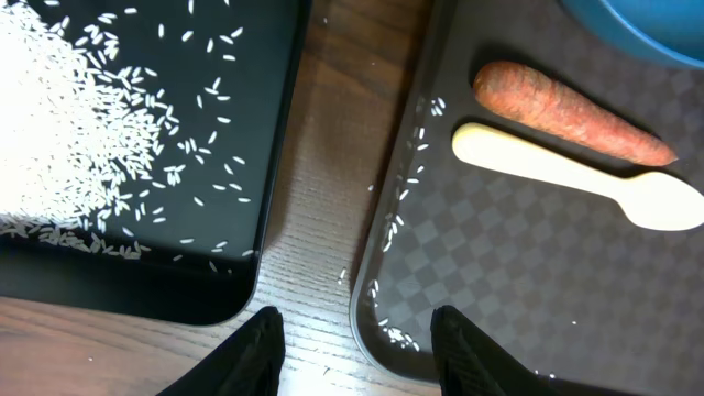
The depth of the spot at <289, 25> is 0.187 metres.
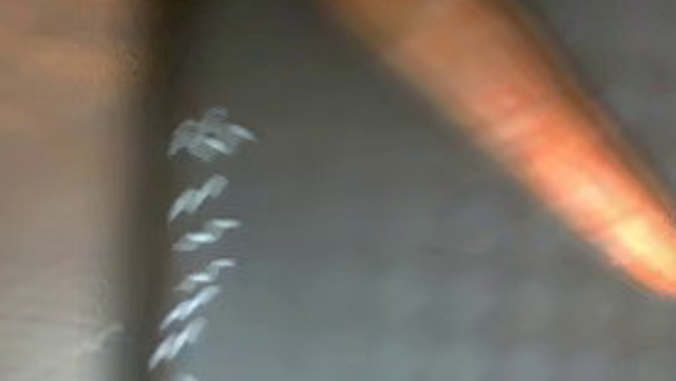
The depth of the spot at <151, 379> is 0.193 metres.
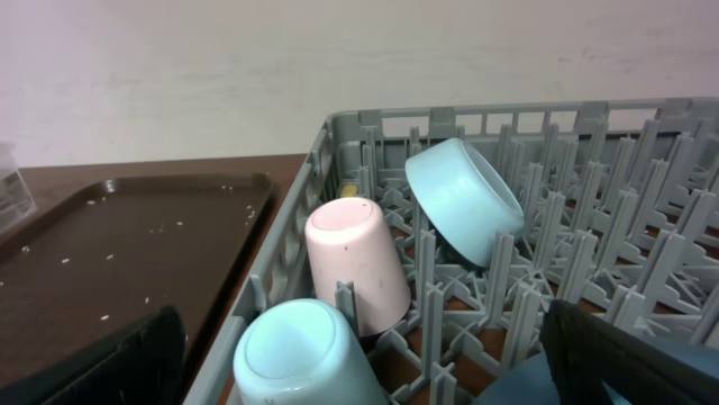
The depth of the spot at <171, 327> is 0.090 metres.
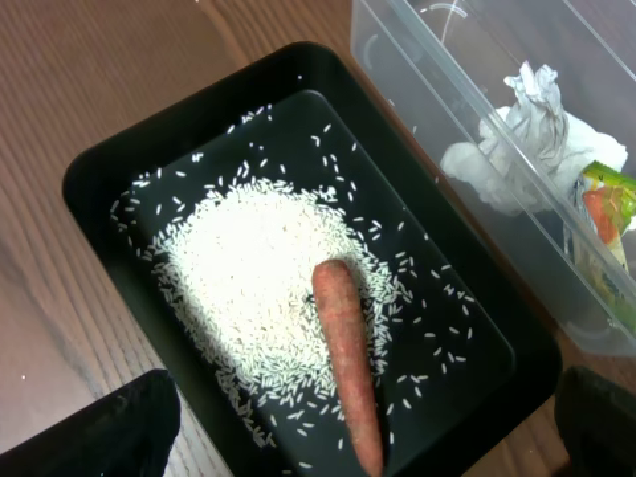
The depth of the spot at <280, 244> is 0.291 metres.
